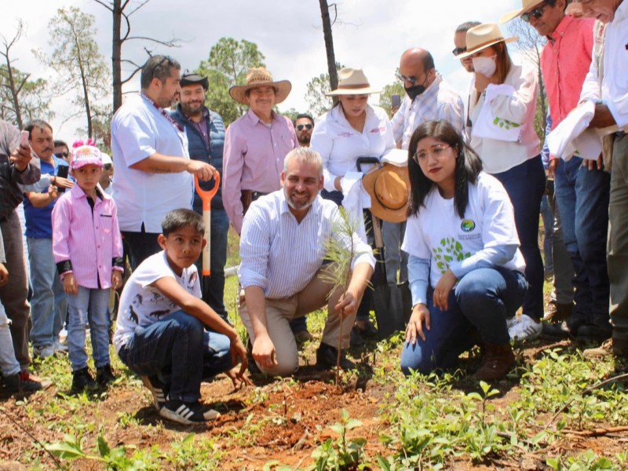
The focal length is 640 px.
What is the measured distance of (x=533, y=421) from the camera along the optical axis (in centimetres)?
284

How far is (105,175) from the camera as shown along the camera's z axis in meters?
7.39

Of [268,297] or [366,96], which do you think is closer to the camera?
[268,297]

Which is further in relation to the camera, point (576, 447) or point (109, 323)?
point (109, 323)

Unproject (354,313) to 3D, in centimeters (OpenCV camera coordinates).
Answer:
(27, 51, 418)

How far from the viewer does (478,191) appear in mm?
3867

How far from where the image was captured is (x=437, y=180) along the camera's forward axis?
12.8 ft

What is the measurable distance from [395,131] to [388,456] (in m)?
3.56

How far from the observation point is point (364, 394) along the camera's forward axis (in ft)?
12.0

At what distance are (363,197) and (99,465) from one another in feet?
9.71

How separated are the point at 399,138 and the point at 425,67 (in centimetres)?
71

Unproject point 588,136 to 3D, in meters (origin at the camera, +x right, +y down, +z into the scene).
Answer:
(1.57, -0.56, 3.64)

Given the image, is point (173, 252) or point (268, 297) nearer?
point (173, 252)

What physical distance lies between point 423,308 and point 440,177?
811 millimetres

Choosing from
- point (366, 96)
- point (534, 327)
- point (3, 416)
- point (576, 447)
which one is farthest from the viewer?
point (366, 96)

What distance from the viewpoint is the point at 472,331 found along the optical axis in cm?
400

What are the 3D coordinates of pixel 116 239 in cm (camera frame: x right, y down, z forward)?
(-140, 3, 453)

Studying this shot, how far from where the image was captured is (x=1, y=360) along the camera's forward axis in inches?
165

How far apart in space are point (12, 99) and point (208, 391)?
2454 cm

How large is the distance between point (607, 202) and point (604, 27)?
3.43ft

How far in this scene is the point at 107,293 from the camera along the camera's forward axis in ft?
14.8

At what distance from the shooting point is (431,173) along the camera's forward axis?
388cm

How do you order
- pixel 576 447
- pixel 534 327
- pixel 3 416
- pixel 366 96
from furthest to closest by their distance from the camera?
1. pixel 366 96
2. pixel 534 327
3. pixel 3 416
4. pixel 576 447
